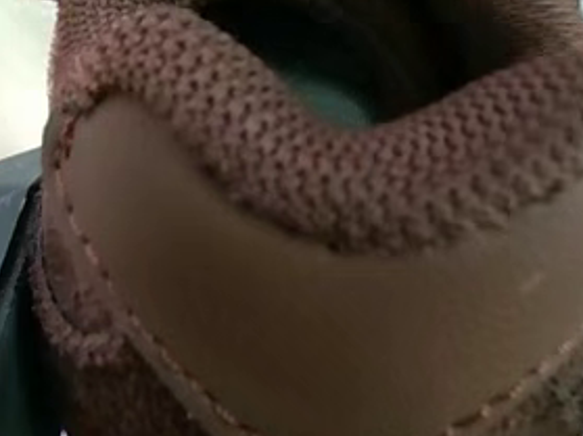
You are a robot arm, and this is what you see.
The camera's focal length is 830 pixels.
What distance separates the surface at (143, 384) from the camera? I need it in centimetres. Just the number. 6.5
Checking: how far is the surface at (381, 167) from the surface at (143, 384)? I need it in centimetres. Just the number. 2.6
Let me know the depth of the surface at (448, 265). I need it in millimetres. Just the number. 56
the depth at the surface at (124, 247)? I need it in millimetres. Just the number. 60
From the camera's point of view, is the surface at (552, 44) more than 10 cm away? no
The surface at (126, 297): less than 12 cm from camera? yes
